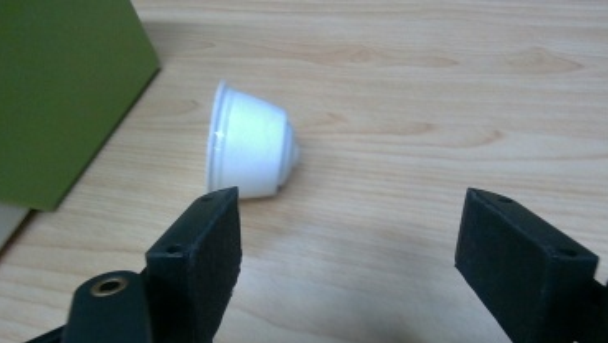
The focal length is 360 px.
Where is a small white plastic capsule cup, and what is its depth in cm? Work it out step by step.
Pixel: (252, 155)
Endpoints: (244, 197), (261, 100)
Span in pixels = √((261 - 244)² + (197 - 100)²) = 98 px
Real span ≈ 4.1 cm
Distance from the camera = focal length × real span / span in pixels = 360 × 4.1 / 98 = 15.1 cm
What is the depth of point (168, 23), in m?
0.277
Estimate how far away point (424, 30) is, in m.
0.237
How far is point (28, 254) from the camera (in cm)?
16.0
